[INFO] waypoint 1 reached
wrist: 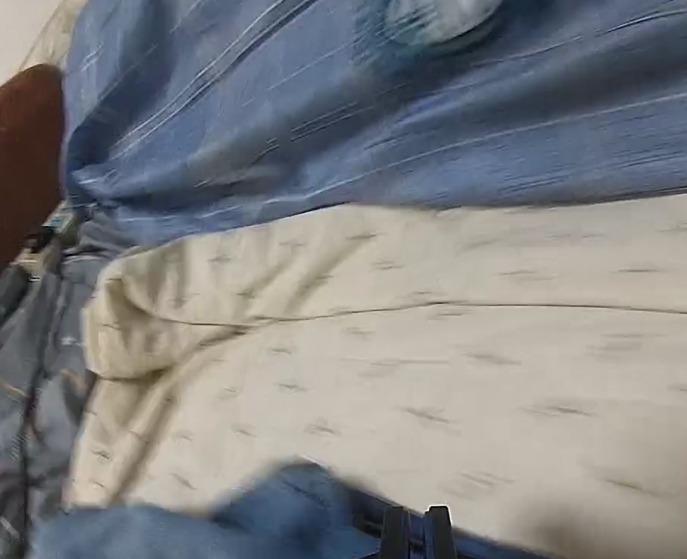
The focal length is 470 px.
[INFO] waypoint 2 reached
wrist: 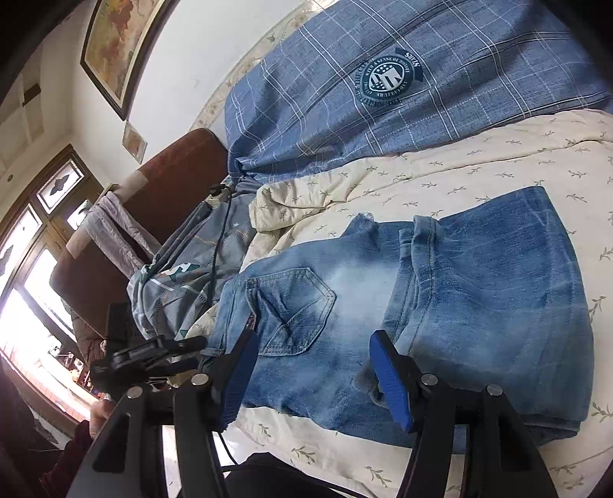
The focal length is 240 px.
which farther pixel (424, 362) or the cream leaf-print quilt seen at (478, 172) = cream leaf-print quilt seen at (478, 172)
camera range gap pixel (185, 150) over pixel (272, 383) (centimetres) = 66.2
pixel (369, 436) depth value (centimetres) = 12.5
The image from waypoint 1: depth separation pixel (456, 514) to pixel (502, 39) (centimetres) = 8.9
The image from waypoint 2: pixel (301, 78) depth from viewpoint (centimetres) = 42.4
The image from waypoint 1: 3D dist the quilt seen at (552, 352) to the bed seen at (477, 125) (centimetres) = 16.0
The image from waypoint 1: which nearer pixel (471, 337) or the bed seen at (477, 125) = pixel (471, 337)
